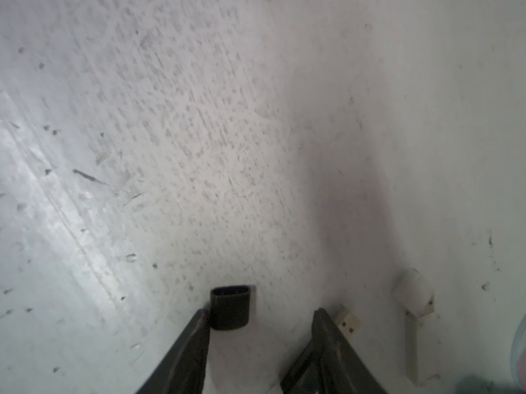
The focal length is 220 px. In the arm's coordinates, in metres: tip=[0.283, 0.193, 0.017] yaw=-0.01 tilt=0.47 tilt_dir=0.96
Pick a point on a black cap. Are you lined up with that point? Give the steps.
Black cap: pixel (230, 309)
Going straight down, the gripper lands at: (257, 309)
Offset right in the picture ≈ -0.013 m
Offset up in the picture ≈ 0.006 m
Picture right, in the arm's axes = (cos(yaw), sin(yaw)) = (cos(-0.01), sin(-0.01)) = (1.000, -0.010)
Picture up, in the arm's axes = (-sin(yaw), cos(yaw)) = (0.010, 1.000)
Move = offset right × picture right + offset up × picture up = -0.013 × (1.000, -0.010) + 0.006 × (0.010, 1.000) = (-0.013, 0.006) m
New position = tip + move = (0.283, 0.193) + (-0.013, 0.006) = (0.270, 0.199) m
Distance to move = √((-0.013)² + 0.006²) = 0.014 m
Lined up (within 0.02 m)? 0.014 < 0.02, so yes
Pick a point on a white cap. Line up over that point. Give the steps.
White cap: pixel (414, 286)
Going straight down, the gripper lands at: (257, 309)
Offset right in the picture ≈ 0.091 m
Offset up in the picture ≈ 0.001 m
Picture right, in the arm's axes = (cos(yaw), sin(yaw)) = (cos(-0.01), sin(-0.01)) = (1.000, -0.010)
Picture up, in the arm's axes = (-sin(yaw), cos(yaw)) = (0.010, 1.000)
Move = offset right × picture right + offset up × picture up = 0.091 × (1.000, -0.010) + 0.001 × (0.010, 1.000) = (0.091, 0.000) m
New position = tip + move = (0.283, 0.193) + (0.091, 0.000) = (0.374, 0.193) m
Distance to move = √(0.091² + 0.000²) = 0.091 m
Already lined up (within 0.02 m)? 0.091 ≥ 0.02, so no
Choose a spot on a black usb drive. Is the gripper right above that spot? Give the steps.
Black usb drive: pixel (347, 322)
Going straight down, the gripper lands at: (257, 309)
Offset right in the picture ≈ 0.048 m
Offset up in the picture ≈ -0.012 m
Picture right, in the arm's axes = (cos(yaw), sin(yaw)) = (cos(-0.01), sin(-0.01)) = (1.000, -0.010)
Picture up, in the arm's axes = (-sin(yaw), cos(yaw)) = (0.010, 1.000)
Move = offset right × picture right + offset up × picture up = 0.048 × (1.000, -0.010) + (-0.012) × (0.010, 1.000) = (0.048, -0.012) m
New position = tip + move = (0.283, 0.193) + (0.048, -0.012) = (0.331, 0.181) m
Distance to move = √(0.048² + (-0.012)²) = 0.049 m
Lined up (within 0.02 m)? 0.049 ≥ 0.02, so no
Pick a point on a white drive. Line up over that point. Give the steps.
White drive: pixel (417, 348)
Going straight down, the gripper lands at: (257, 309)
Offset right in the picture ≈ 0.094 m
Offset up in the picture ≈ -0.033 m
Picture right, in the arm's axes = (cos(yaw), sin(yaw)) = (cos(-0.01), sin(-0.01)) = (1.000, -0.010)
Picture up, in the arm's axes = (-sin(yaw), cos(yaw)) = (0.010, 1.000)
Move = offset right × picture right + offset up × picture up = 0.094 × (1.000, -0.010) + (-0.033) × (0.010, 1.000) = (0.094, -0.034) m
New position = tip + move = (0.283, 0.193) + (0.094, -0.034) = (0.377, 0.159) m
Distance to move = √(0.094² + (-0.034)²) = 0.100 m
Already lined up (within 0.02 m)? 0.100 ≥ 0.02, so no
